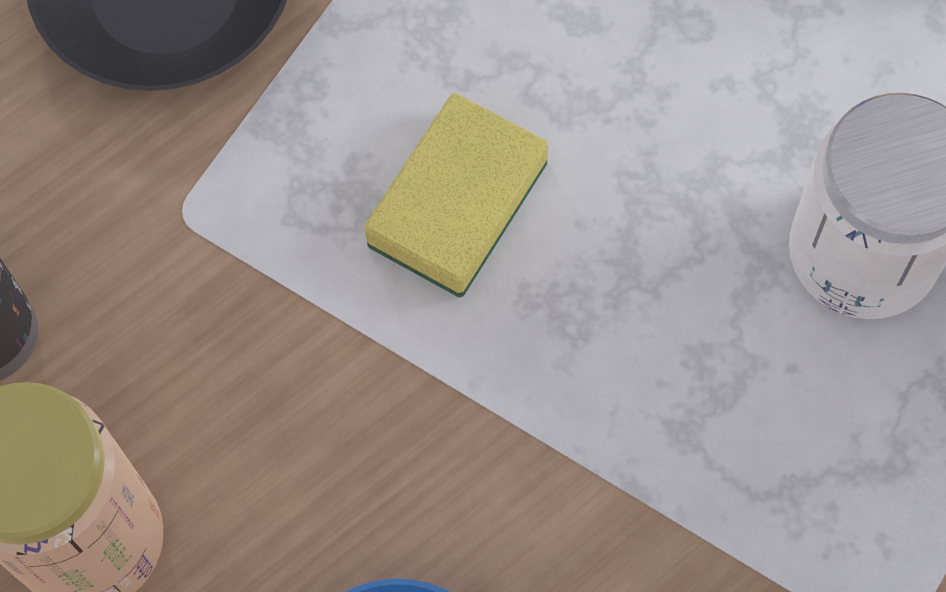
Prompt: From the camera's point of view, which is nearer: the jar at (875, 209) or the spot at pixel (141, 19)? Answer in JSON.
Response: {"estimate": "jar at (875, 209)"}

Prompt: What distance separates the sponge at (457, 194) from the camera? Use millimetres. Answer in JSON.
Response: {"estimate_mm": 1004}

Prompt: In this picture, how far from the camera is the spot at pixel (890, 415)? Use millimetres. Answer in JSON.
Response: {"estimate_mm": 985}

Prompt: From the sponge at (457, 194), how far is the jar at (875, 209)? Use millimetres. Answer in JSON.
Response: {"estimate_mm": 223}

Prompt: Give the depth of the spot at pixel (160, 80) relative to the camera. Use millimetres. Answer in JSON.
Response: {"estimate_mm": 1039}

